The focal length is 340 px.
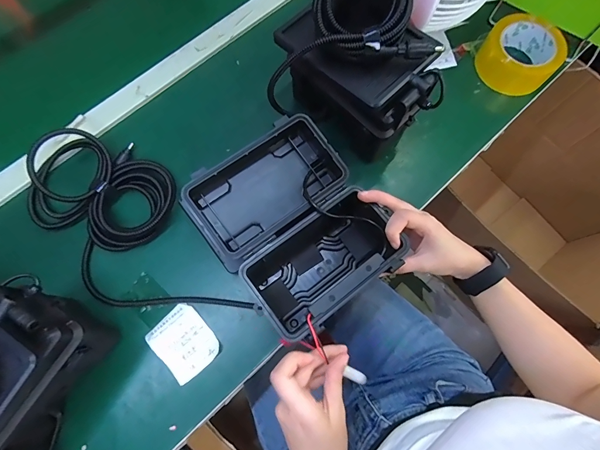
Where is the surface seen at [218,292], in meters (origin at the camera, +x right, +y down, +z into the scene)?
(-0.106, 0.088, 0.438)

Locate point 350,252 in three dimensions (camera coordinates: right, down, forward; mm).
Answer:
(68, 36, 450)

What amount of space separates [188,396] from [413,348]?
0.357m

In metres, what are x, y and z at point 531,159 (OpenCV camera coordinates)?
(0.721, -0.204, 1.046)

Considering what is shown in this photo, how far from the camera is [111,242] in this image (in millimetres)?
441

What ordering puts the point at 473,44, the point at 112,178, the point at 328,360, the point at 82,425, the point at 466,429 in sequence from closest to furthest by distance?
the point at 466,429 < the point at 328,360 < the point at 82,425 < the point at 112,178 < the point at 473,44

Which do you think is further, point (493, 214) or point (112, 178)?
point (493, 214)

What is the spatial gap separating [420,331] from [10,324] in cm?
54.6

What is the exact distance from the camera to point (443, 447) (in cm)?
26.3

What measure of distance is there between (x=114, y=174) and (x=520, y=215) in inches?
50.30

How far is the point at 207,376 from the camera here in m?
0.410

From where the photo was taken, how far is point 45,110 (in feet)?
3.128

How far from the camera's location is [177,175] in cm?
47.8

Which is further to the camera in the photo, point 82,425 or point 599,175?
point 599,175

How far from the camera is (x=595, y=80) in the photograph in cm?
79.2

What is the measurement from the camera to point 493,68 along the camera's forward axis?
0.498m

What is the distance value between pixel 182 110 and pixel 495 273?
1.599 ft

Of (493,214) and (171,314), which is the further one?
(493,214)

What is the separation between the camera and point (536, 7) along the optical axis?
1.853 feet

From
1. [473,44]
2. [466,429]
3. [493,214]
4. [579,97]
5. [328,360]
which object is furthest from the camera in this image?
[493,214]

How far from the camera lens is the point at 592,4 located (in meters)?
0.497

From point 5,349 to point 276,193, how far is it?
0.961 feet

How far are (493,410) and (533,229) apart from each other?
3.763 ft
